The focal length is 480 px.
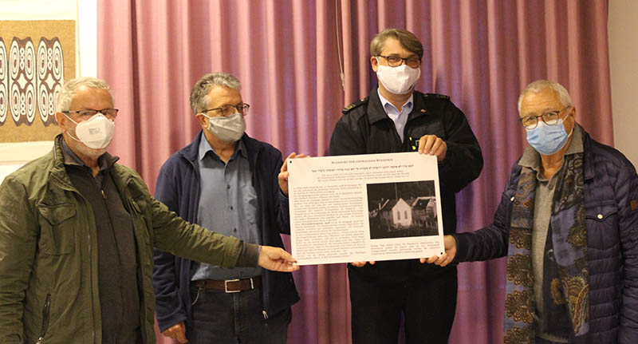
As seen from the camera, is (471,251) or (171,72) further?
(171,72)

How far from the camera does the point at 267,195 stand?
8.55 ft

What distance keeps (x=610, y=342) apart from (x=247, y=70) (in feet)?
7.94

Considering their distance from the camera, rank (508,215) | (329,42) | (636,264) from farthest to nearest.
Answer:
1. (329,42)
2. (508,215)
3. (636,264)

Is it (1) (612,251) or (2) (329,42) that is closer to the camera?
(1) (612,251)

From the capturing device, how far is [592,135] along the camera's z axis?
3.00 m

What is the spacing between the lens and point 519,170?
2451mm

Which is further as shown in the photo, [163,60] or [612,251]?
[163,60]

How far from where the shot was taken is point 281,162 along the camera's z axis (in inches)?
108

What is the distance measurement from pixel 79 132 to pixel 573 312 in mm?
2243

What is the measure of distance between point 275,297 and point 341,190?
0.67 meters

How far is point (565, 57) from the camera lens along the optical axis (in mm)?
3045

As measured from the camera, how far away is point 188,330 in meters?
2.56

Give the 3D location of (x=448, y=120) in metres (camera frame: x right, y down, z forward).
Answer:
(0.71, -0.29, 2.67)

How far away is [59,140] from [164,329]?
108 centimetres

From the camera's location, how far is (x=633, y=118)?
309 centimetres

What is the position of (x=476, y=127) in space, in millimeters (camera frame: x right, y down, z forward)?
(982, -278, 3023)

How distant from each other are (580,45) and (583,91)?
28cm

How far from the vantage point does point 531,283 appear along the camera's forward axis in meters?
2.29

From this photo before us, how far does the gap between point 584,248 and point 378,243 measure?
35.5 inches

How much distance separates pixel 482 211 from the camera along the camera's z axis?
3.01 metres

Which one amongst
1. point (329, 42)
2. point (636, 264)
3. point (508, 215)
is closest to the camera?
point (636, 264)

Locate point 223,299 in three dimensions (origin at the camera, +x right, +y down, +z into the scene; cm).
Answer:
(-49, 66, 249)
